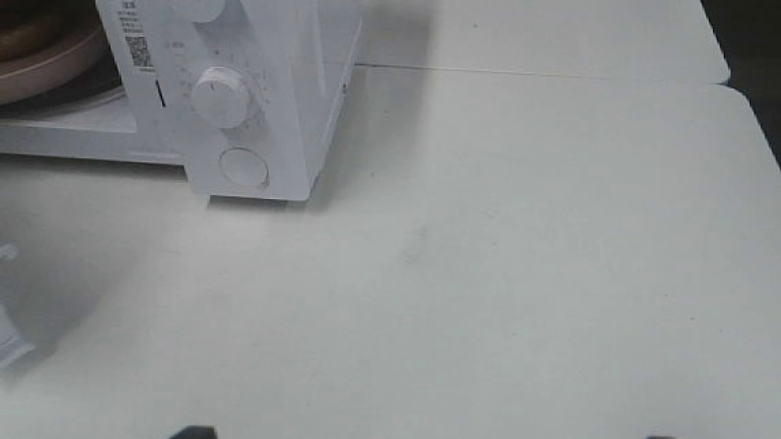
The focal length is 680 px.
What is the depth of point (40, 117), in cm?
53.1
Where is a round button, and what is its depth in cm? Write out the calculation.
Pixel: (243, 167)
Edge pixels: (220, 167), (266, 167)
Span in the image = 266 - 220 = 46 px
Real span ≈ 3.5 cm
Depth = focal length · real span / span in the image = 680 · 3.5 / 46 = 51.7 cm
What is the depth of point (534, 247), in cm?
51.6
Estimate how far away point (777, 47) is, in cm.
225.8
